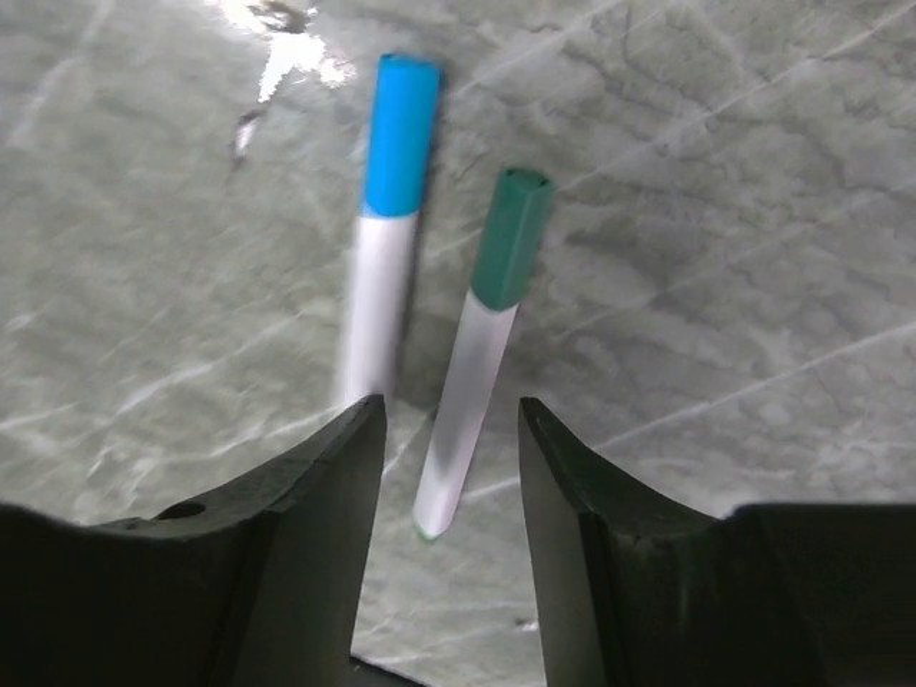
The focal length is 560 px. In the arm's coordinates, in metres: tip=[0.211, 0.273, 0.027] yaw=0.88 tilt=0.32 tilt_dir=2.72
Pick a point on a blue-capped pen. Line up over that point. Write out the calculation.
Blue-capped pen: pixel (384, 229)
Spot straight below the gripper: (451, 398)
Error right in the image ≈ -0.013 m
Error up in the image ≈ 0.050 m
Image right, in the arm's axes = (cos(yaw), sin(yaw)) = (cos(0.88), sin(0.88)) = (0.637, 0.771)
Image up, in the arm's axes = (-sin(yaw), cos(yaw)) = (-0.771, 0.637)
Move = error right * image right + error up * image up = -0.013 * (0.637, 0.771) + 0.050 * (-0.771, 0.637) = (-0.047, 0.022) m
Target = tip + move = (0.211, 0.273) + (-0.047, 0.022) = (0.164, 0.295) m
Length of the move = sqrt((-0.047)^2 + 0.022^2) = 0.052 m
Lined up before moving (within 0.02 m)? 0.052 >= 0.02, so no
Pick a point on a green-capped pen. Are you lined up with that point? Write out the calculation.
Green-capped pen: pixel (481, 351)
Spot straight below the gripper: (451, 398)
Error right in the image ≈ 0.007 m
Error up in the image ≈ 0.018 m
Image right, in the arm's axes = (cos(yaw), sin(yaw)) = (cos(0.88), sin(0.88)) = (0.637, 0.771)
Image up, in the arm's axes = (-sin(yaw), cos(yaw)) = (-0.771, 0.637)
Move = error right * image right + error up * image up = 0.007 * (0.637, 0.771) + 0.018 * (-0.771, 0.637) = (-0.009, 0.017) m
Target = tip + move = (0.211, 0.273) + (-0.009, 0.017) = (0.202, 0.290) m
Length of the move = sqrt((-0.009)^2 + 0.017^2) = 0.019 m
Lined up (within 0.02 m)? 0.019 < 0.02, so yes
